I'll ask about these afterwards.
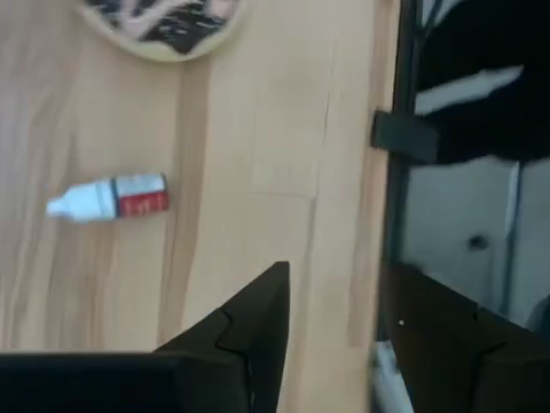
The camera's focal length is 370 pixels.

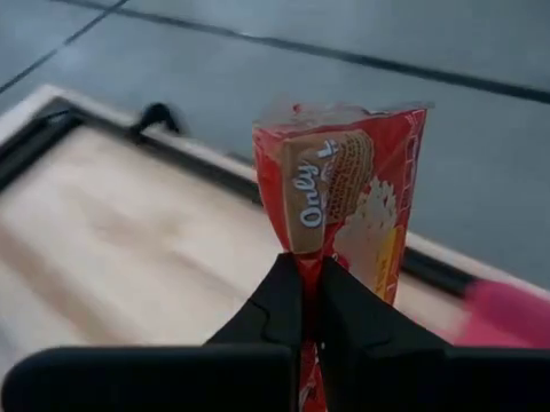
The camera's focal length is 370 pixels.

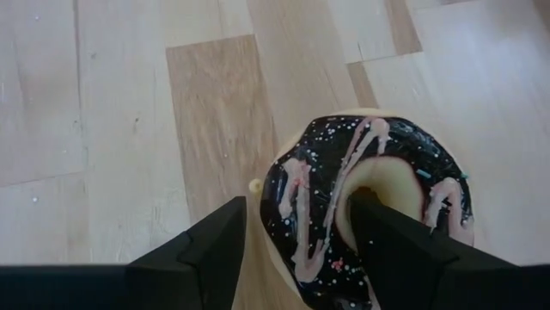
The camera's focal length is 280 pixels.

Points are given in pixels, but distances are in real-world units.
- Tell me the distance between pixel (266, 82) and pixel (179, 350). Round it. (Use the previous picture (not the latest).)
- 207 cm
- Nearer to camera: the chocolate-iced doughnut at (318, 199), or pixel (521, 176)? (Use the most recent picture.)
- the chocolate-iced doughnut at (318, 199)
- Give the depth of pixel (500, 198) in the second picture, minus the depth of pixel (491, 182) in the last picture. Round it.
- 119 cm
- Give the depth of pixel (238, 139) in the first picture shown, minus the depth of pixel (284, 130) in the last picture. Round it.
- 7 cm
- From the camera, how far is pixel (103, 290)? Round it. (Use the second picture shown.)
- 41 cm
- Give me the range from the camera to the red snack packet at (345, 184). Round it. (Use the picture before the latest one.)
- 11 cm
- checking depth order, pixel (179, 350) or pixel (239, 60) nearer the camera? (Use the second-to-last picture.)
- pixel (179, 350)
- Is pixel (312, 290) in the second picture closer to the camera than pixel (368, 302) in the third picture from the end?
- yes
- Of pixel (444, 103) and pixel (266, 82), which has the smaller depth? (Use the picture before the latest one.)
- pixel (444, 103)
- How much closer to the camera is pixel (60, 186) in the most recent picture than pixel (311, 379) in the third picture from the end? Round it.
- 11 cm
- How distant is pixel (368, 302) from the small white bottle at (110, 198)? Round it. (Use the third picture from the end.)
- 18 cm
